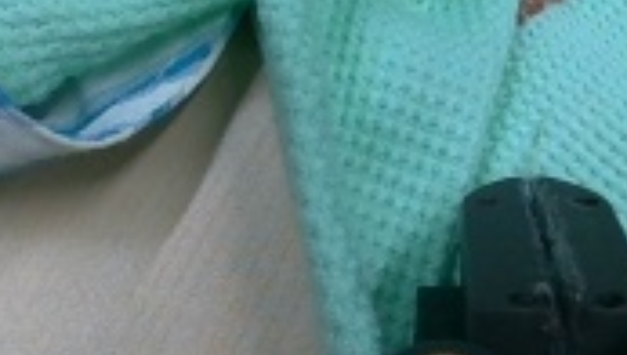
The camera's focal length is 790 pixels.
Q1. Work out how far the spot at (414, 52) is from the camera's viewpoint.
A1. Looks like 10.1 centimeters.

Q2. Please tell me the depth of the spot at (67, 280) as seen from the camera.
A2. About 11.4 centimeters from the camera.

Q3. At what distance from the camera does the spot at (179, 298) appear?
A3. Looks like 11.3 centimeters.

